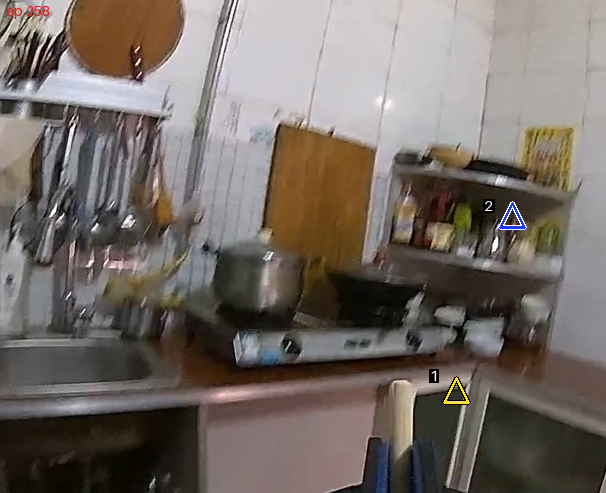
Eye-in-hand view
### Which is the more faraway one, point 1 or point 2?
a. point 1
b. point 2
b. point 2

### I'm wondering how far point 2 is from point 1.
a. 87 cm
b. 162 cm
a. 87 cm

